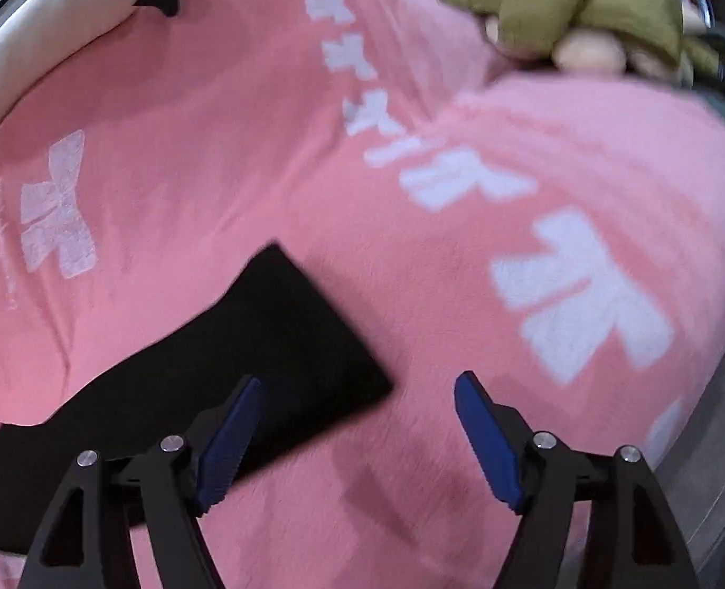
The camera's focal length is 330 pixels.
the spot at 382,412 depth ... 14.0 cm
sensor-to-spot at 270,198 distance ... 37.7 cm
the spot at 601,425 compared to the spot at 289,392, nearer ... the spot at 601,425
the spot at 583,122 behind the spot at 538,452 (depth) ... 20.1 cm
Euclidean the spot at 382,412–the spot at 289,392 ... 4.7 cm
